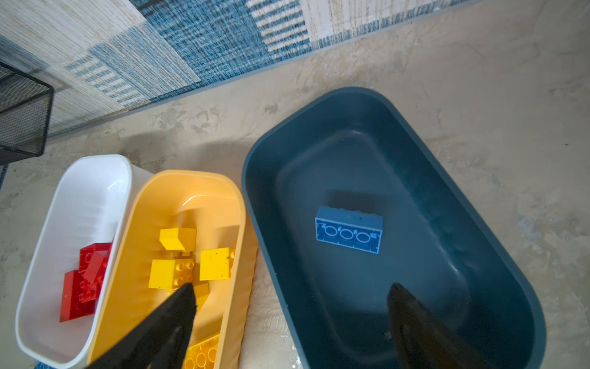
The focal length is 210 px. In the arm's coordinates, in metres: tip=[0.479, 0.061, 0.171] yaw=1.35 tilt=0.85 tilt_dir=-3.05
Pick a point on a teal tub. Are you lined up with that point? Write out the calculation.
Teal tub: pixel (478, 224)
Spot straight below the gripper: (332, 275)
Offset right in the image ≈ 0.114 m
Offset up in the image ≈ 0.038 m
Image right, in the arm's axes = (cos(yaw), sin(yaw)) = (cos(1.35), sin(1.35)) = (0.219, 0.976)
Image up, in the arm's axes = (-sin(yaw), cos(yaw)) = (-0.976, 0.219)
Move = offset right · image right + offset up · image up = 0.114 · (0.219, 0.976) + 0.038 · (-0.976, 0.219) = (-0.012, 0.120) m
New position = tip + move = (0.479, 0.061) + (-0.012, 0.120) = (0.467, 0.181) m
Distance to move = √((-0.012)² + 0.120²) = 0.121 m
Lined up (within 0.02 m)? 0.121 ≥ 0.02, so no
